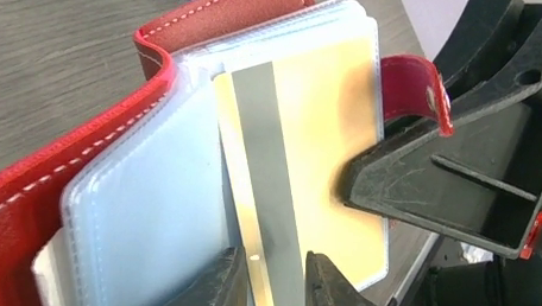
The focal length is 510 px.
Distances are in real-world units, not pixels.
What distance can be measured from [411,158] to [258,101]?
59 mm

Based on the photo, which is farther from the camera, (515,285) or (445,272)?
(445,272)

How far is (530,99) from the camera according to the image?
18.7 cm

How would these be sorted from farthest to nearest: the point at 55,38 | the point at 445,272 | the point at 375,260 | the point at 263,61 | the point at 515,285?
the point at 445,272
the point at 515,285
the point at 55,38
the point at 375,260
the point at 263,61

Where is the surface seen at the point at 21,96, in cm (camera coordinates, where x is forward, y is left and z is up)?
(25.6, 12.2, 2.7)

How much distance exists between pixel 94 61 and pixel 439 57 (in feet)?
0.613

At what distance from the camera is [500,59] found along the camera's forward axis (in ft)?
0.688

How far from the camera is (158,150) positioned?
0.116 meters

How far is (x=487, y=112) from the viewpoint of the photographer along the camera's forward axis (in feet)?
0.569

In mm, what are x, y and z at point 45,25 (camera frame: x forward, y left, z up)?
(279, 119, 67)

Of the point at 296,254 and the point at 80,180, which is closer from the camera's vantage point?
the point at 80,180

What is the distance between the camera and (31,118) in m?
0.256

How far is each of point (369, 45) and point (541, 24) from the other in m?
0.086

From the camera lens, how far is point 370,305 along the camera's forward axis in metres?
0.097

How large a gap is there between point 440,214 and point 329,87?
68 mm

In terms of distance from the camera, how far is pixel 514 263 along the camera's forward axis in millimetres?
426

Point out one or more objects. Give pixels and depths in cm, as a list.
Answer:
- orange-gold credit card (329, 146): 15.2 cm

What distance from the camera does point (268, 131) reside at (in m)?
0.140
